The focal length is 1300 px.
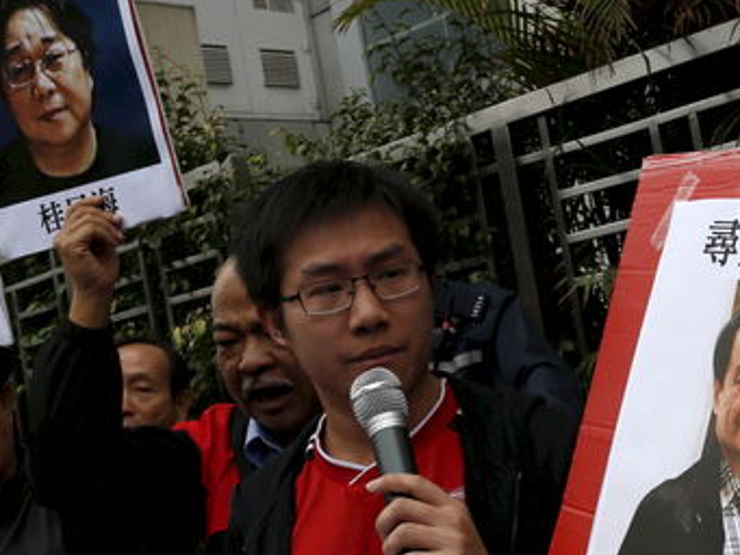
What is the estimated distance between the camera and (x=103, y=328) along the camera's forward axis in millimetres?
2762

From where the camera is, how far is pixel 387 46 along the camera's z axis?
594 cm

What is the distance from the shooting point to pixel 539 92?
14.4ft

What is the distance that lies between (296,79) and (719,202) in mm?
19506

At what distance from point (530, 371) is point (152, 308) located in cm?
372

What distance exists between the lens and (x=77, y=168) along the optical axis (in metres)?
3.21

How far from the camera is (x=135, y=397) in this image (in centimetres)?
418

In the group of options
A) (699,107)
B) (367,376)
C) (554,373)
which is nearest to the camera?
(367,376)

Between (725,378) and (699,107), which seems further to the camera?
(699,107)

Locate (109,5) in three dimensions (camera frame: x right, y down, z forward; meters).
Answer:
(-0.60, -0.63, 3.10)

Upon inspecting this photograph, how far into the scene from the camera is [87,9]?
10.3ft

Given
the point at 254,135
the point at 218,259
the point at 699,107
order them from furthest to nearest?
the point at 254,135
the point at 218,259
the point at 699,107

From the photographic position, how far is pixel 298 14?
21.1 meters

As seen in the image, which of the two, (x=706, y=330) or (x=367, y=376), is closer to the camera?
(x=706, y=330)

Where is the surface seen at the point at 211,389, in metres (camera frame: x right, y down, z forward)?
(-0.70, 0.50, 5.92)

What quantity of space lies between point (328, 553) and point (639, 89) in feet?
8.60

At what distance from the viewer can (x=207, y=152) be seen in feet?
24.1

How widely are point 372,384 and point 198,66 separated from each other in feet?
38.4

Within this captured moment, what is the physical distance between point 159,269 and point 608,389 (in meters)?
4.96

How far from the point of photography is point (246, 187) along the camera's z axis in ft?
19.9

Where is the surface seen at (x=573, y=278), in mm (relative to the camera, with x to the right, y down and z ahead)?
(661, 4, 4176)

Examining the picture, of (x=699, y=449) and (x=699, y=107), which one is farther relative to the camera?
(x=699, y=107)

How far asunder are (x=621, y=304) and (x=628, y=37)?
9.16 feet
